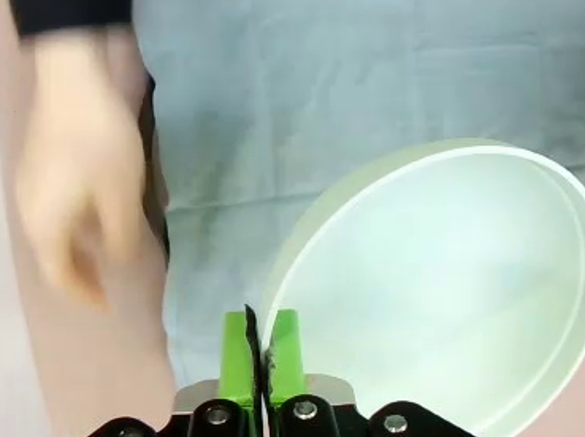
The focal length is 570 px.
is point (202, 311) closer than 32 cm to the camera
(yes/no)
no
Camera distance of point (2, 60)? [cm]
38
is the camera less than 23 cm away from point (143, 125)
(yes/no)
no
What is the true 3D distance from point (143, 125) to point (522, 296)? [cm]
28
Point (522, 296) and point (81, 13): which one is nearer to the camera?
point (522, 296)
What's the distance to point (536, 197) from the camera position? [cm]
16
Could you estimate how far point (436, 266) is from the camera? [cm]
18
